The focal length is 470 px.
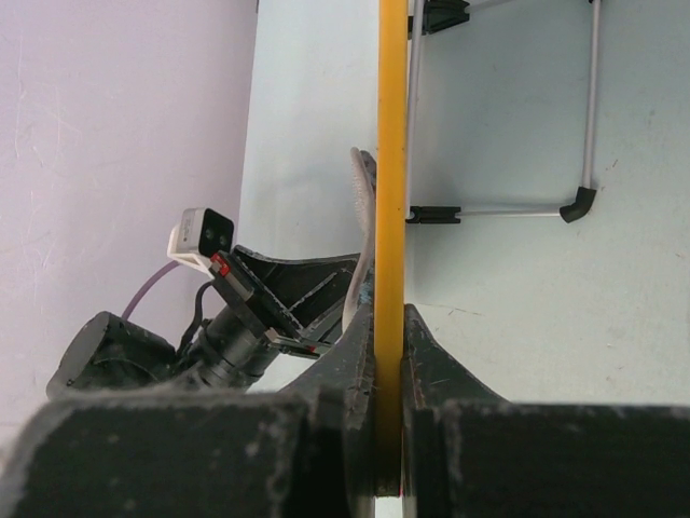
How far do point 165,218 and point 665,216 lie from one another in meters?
0.594

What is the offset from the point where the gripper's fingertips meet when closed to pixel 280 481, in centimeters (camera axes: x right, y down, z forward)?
(-1.9, 0.0, -11.1)

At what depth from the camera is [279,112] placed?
1.859 ft

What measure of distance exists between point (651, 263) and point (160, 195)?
0.589 meters

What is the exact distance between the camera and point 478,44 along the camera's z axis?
341mm

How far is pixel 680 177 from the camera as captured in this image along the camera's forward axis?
0.236 meters

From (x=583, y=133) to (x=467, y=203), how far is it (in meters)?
0.095

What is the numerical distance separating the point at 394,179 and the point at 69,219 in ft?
1.958

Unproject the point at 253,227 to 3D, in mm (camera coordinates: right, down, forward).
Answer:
(-113, -40, 599)

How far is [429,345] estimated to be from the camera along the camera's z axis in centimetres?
10.4

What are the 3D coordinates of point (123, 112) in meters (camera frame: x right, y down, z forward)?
(-0.278, -0.185, 0.612)

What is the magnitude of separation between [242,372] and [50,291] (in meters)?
0.356

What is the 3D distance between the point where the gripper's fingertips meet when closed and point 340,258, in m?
0.206

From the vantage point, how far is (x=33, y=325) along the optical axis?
22.81 inches

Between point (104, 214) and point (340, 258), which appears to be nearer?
point (340, 258)

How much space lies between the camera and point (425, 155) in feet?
1.238

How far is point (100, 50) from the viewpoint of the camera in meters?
0.589

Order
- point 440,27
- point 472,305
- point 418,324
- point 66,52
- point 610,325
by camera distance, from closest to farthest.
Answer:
1. point 418,324
2. point 610,325
3. point 472,305
4. point 440,27
5. point 66,52

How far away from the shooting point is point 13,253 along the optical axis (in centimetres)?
56.0

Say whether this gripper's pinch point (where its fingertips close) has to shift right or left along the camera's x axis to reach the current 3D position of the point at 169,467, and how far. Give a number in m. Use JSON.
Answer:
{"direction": "left", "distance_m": 0.026}

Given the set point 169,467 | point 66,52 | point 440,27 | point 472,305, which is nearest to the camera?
point 169,467

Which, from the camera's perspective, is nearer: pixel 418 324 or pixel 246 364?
pixel 418 324

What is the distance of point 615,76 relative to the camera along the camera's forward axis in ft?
0.867

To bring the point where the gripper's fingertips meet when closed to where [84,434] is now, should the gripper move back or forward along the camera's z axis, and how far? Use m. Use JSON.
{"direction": "back", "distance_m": 0.113}

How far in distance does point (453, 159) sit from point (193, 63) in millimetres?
459

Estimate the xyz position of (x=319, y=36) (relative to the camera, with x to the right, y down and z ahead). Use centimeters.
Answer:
(-2.7, -24.4, 51.1)

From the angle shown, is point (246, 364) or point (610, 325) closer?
point (610, 325)
